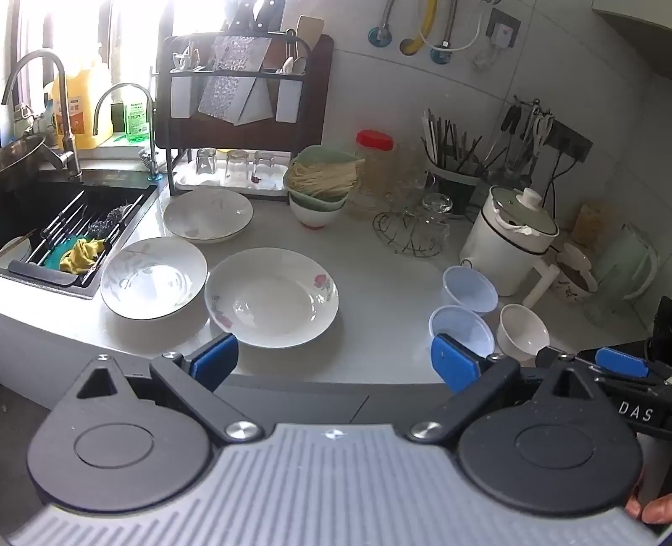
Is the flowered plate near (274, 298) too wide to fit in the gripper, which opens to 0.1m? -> Yes
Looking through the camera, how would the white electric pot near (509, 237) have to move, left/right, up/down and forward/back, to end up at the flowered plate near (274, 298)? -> 0.425m to the left / 0.103m down / 0.039m back
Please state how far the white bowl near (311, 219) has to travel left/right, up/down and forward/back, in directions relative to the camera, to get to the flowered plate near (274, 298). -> 0.050m to the left / 0.143m down / 0.127m back
